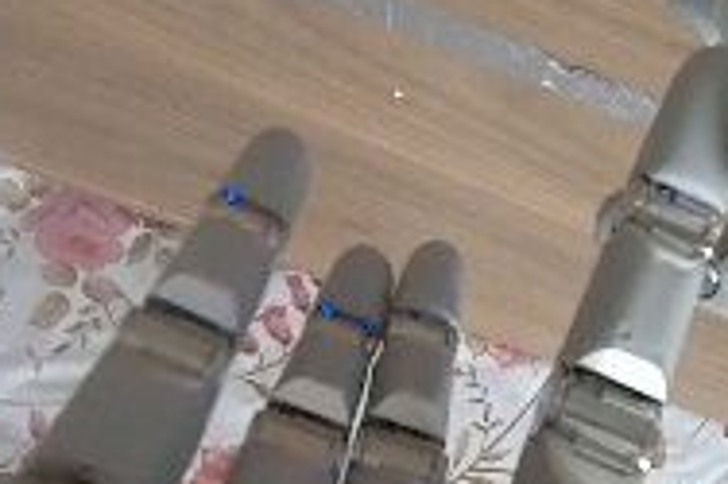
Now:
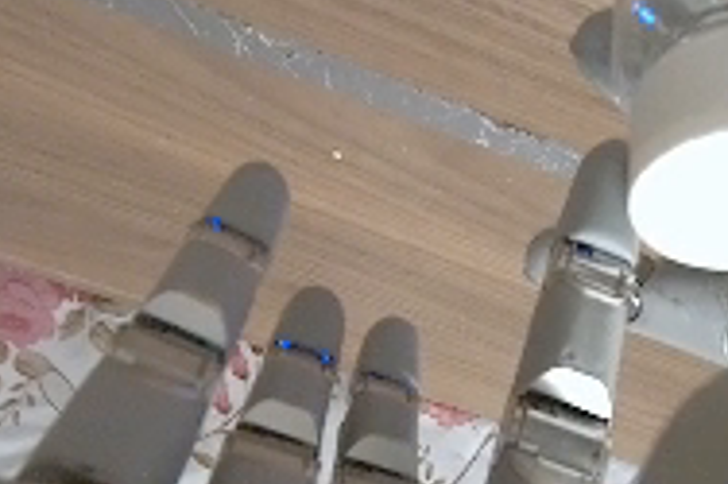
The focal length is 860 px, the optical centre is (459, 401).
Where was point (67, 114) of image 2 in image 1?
[128, 43]
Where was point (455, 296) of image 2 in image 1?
[515, 239]
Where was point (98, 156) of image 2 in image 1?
[159, 87]
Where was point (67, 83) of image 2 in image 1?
[127, 12]
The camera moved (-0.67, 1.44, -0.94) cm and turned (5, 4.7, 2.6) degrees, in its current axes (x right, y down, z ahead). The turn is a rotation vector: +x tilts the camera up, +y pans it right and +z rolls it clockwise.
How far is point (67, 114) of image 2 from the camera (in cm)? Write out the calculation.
Match in image 1: (128, 43)
Lens distortion: small, but non-square pixels can throw off triangulation
Estimated depth: about 38.8 cm
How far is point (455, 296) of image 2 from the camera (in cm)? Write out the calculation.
Match in image 1: (515, 239)
Lens distortion: small, but non-square pixels can throw off triangulation
Estimated depth: about 47.2 cm
